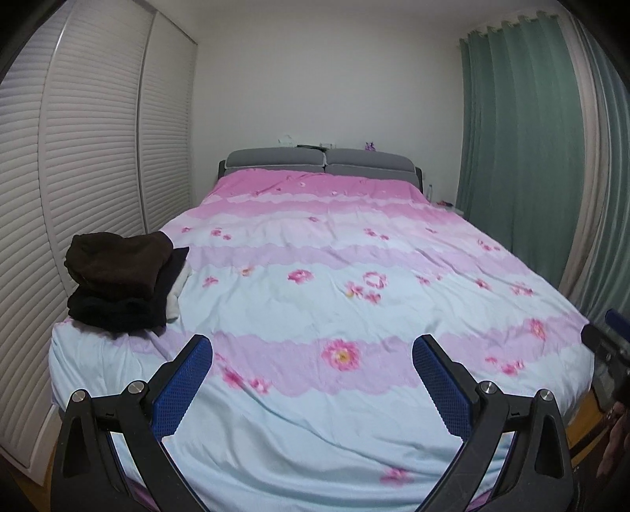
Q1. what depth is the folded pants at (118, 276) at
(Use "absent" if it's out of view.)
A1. Around 0.38 meters.

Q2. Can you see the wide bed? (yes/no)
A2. yes

